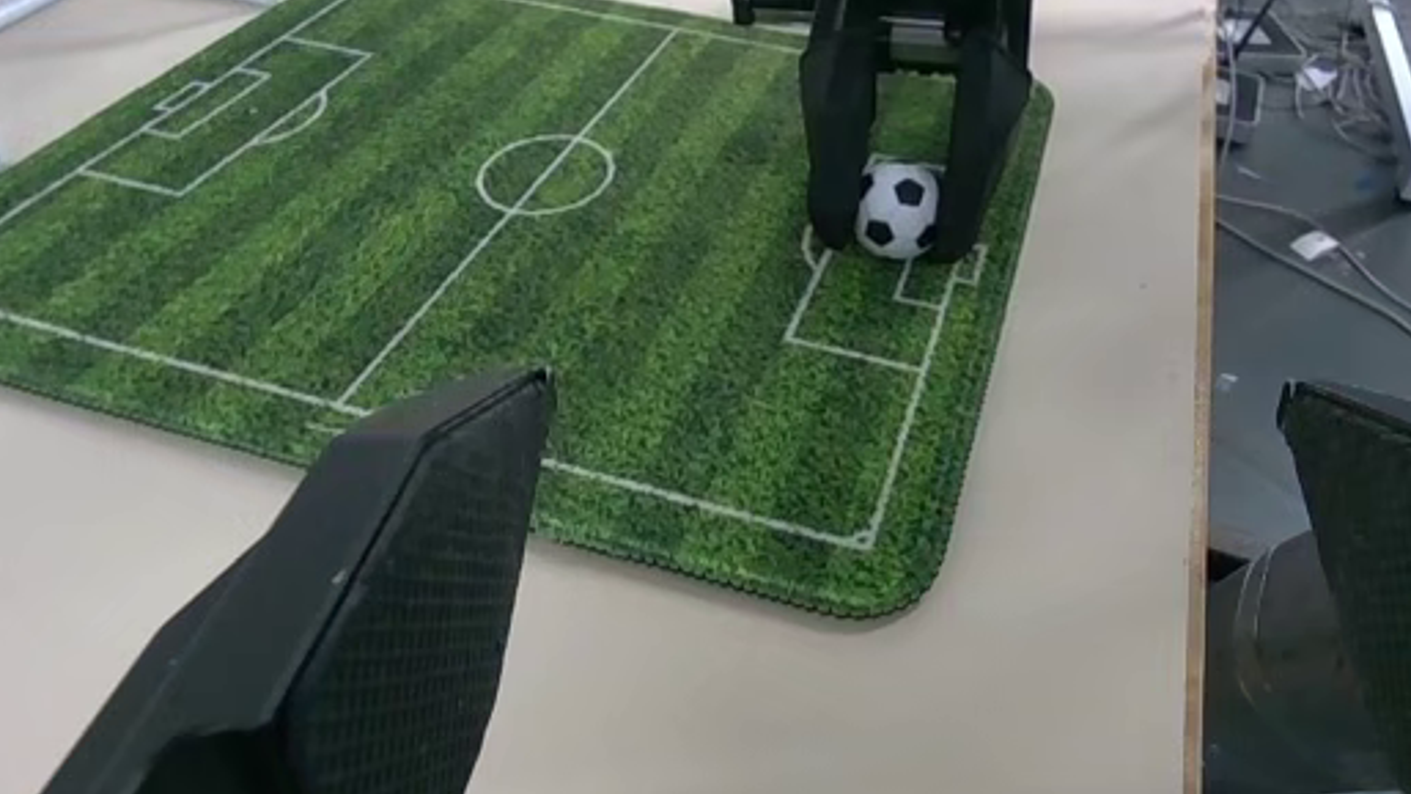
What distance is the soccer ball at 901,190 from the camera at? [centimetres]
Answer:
24.0 cm, roughly.
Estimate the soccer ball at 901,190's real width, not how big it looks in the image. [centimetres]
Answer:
1.7 cm, roughly.
